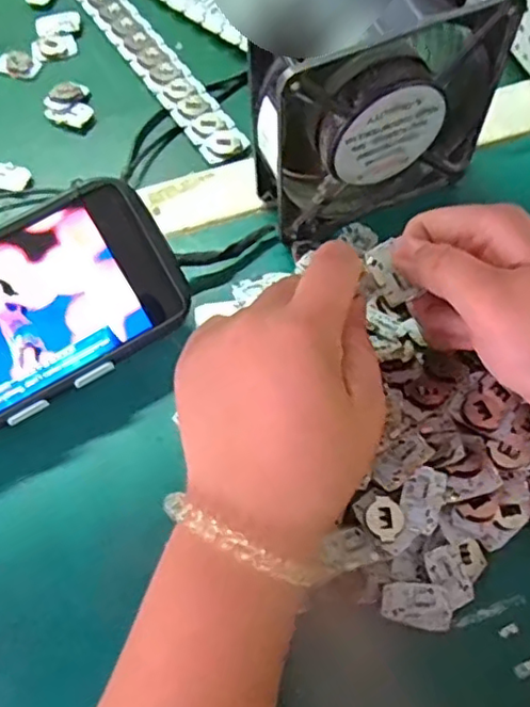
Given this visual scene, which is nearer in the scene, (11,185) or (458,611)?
(458,611)

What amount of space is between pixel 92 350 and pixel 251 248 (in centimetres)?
11.2

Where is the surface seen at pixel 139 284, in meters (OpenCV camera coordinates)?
(-0.064, -0.035, 0.342)

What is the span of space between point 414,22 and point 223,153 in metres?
0.162

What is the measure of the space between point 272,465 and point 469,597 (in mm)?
128

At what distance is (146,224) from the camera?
0.344 meters

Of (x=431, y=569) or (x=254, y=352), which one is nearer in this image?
(x=254, y=352)

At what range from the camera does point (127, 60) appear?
1.567 ft

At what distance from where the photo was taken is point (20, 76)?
47.7 cm

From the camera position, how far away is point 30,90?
473 mm

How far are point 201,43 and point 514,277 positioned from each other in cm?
31.5

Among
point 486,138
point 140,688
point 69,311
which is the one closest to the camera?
point 140,688

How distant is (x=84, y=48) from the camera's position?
487 millimetres

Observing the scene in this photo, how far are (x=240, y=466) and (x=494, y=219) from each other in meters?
0.150

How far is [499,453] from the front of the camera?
1.021ft

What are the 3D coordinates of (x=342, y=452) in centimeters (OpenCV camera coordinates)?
(2.9, 3.7, 24.4)

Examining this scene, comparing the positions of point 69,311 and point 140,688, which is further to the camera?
point 69,311

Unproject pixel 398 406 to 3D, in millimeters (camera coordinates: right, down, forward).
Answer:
(63, 25, 310)

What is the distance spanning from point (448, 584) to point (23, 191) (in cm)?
34.3

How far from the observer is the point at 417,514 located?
0.960 ft

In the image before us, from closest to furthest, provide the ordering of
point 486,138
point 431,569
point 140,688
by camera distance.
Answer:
point 140,688
point 431,569
point 486,138

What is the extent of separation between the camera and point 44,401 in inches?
13.02

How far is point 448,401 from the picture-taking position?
0.318 meters
